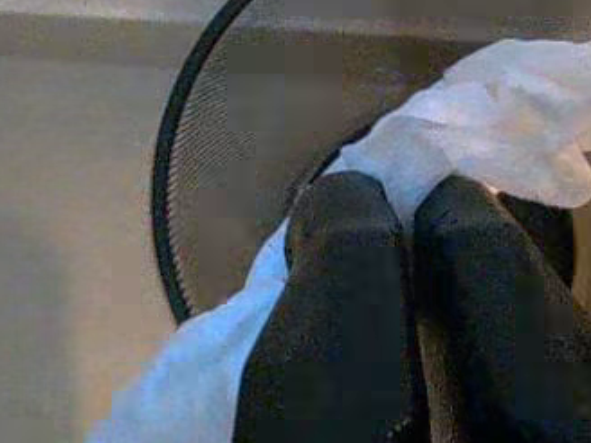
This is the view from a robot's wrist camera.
* **the spot at pixel (559, 60) distance to camera (cm):** 10.6
* **estimated depth of the spot at pixel (498, 236) (cm):** 7.2
* **the crumpled white tissue seen at (523, 126) distance from viewpoint (cm):** 10.0
